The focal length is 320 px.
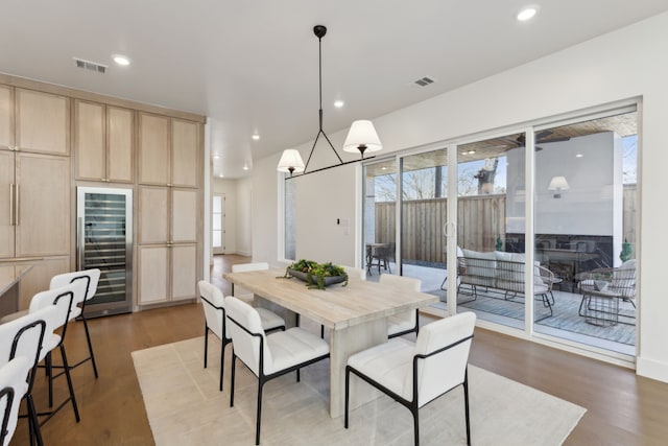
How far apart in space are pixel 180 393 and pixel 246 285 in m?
0.87

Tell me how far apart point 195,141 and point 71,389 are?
356cm

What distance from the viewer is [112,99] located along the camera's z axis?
4.09 metres

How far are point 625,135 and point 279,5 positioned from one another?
3086 millimetres

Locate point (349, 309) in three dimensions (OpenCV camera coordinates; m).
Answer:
(0.09, 0.52, 1.96)

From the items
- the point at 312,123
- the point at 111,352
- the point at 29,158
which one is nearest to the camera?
the point at 111,352

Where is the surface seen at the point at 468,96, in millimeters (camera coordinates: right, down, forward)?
(1515, -1427, 3660)

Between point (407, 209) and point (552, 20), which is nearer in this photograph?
point (552, 20)

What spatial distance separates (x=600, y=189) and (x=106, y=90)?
5385 millimetres

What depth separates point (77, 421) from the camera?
1.98 m

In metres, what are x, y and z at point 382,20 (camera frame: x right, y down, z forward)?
(0.38, -1.59, 2.54)

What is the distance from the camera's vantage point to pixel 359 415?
2049mm

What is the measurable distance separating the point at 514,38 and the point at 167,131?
4.24 m

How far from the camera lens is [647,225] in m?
2.53

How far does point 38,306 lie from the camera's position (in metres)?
1.74

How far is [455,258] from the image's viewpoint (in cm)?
399

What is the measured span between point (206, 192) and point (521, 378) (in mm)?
4447

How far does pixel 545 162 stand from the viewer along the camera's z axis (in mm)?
3264

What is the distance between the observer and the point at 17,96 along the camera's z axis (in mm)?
3547

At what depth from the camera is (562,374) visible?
2.62 m

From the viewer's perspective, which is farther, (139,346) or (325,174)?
(325,174)

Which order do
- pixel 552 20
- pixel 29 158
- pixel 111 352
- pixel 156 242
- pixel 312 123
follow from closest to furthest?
1. pixel 552 20
2. pixel 111 352
3. pixel 29 158
4. pixel 156 242
5. pixel 312 123

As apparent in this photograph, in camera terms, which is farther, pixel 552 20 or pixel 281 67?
pixel 281 67
